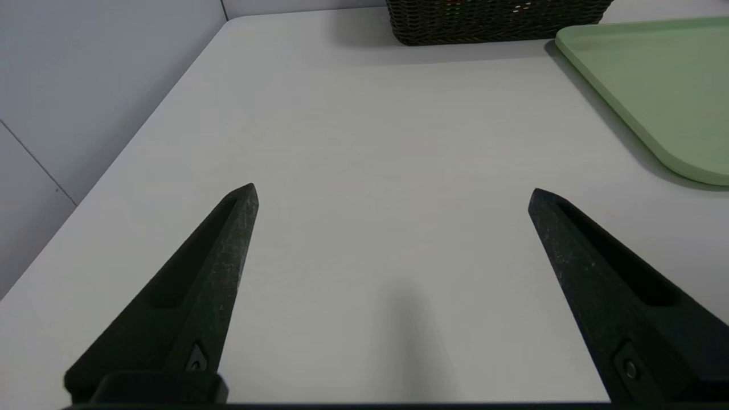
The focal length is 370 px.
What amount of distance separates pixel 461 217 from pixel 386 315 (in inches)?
3.34

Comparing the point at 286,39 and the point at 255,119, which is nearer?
the point at 255,119

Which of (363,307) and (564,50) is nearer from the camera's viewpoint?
(363,307)

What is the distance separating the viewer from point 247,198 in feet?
0.368

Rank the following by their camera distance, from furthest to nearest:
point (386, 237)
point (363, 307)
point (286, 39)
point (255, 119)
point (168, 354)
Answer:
point (286, 39)
point (255, 119)
point (386, 237)
point (363, 307)
point (168, 354)

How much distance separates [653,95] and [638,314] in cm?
34.2

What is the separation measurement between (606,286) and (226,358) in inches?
6.61

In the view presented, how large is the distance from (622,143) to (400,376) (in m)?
0.247

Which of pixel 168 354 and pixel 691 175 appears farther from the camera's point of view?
pixel 691 175

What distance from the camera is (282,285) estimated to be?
21.0cm

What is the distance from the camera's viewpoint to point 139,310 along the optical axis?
71 mm

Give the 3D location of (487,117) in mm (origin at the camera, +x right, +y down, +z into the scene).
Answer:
(107, -78, 317)

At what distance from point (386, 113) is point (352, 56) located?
134 millimetres

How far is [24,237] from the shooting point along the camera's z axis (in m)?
0.250

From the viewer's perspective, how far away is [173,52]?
0.436m

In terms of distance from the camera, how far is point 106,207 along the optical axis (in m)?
0.268

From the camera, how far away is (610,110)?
31.2cm

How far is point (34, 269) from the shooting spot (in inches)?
9.09

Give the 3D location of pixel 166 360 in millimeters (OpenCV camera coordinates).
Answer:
(-34, 26, 62)

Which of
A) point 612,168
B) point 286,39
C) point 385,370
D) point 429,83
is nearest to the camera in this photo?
point 385,370

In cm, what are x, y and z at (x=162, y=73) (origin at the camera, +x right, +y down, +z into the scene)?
(-23.0, -15.3, 41.5)

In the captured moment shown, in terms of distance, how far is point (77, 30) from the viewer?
29.8 centimetres
